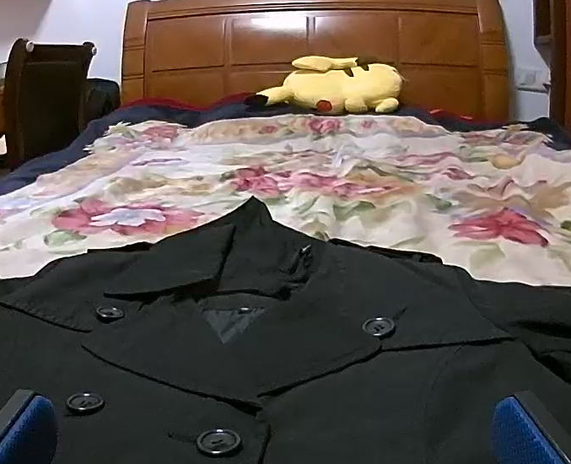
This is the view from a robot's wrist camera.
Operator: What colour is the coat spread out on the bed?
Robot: The coat is black.
Operator: what depth is pixel (426, 306) at
Tell me briefly.
Robot: Its depth is about 0.29 m.
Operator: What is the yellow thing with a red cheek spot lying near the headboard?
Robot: It is a plush toy that looks like Pikachu.
Operator: Which object has the greater depth, the black double-breasted coat at (278, 416) or the yellow plush toy at (347, 87)? Tell me briefly.
Robot: The yellow plush toy is the more distant one.
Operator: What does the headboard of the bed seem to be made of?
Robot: The headboard seems to be made of brown polished wood.
